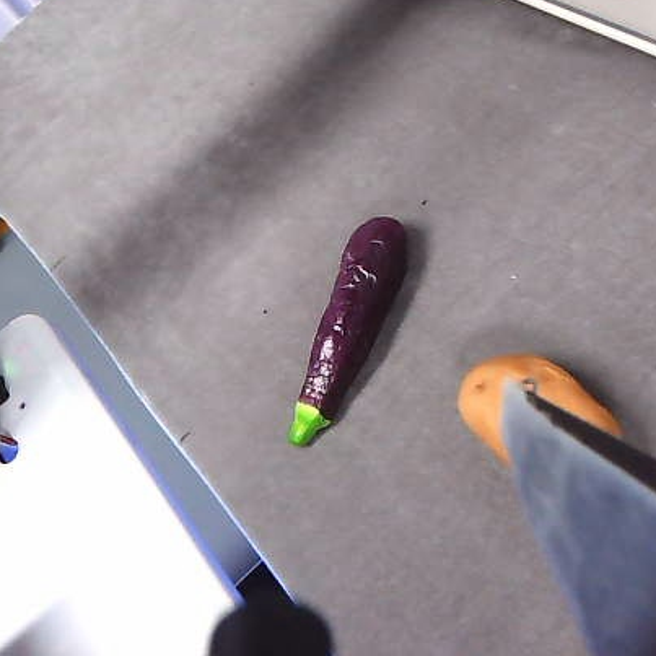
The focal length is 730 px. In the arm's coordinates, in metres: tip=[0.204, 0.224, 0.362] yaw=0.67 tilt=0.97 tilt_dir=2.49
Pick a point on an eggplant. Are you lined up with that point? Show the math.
Eggplant: at (371, 269)
Spot straight below the gripper: (463, 621)
Offset right in the picture: about -0.026 m
Offset up in the picture: about 0.210 m
Picture right, in the arm's axes = (cos(yaw), sin(yaw)) = (cos(0.67), sin(0.67)) = (0.784, 0.621)
Picture up, in the arm's axes = (-sin(yaw), cos(yaw)) = (-0.621, 0.784)
Move = offset right * picture right + offset up * picture up = -0.026 * (0.784, 0.621) + 0.210 * (-0.621, 0.784) = (-0.151, 0.148) m
Target = tip + move = (0.204, 0.224) + (-0.151, 0.148) = (0.053, 0.372) m
Distance to move = sqrt((-0.151)^2 + 0.148^2) = 0.211 m
Lined up (within 0.02 m)? 0.211 >= 0.02, so no
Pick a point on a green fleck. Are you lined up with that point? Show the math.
Green fleck: at (310, 420)
Spot straight below the gripper: (463, 621)
Offset right in the picture: about -0.080 m
Offset up in the picture: about 0.118 m
Picture right, in the arm's axes = (cos(yaw), sin(yaw)) = (cos(0.67), sin(0.67)) = (0.784, 0.621)
Picture up, in the arm's axes = (-sin(yaw), cos(yaw)) = (-0.621, 0.784)
Move = offset right * picture right + offset up * picture up = -0.080 * (0.784, 0.621) + 0.118 * (-0.621, 0.784) = (-0.136, 0.043) m
Target = tip + move = (0.204, 0.224) + (-0.136, 0.043) = (0.068, 0.267) m
Distance to move = sqrt((-0.136)^2 + 0.043^2) = 0.143 m
Lined up (within 0.02 m)? 0.143 >= 0.02, so no
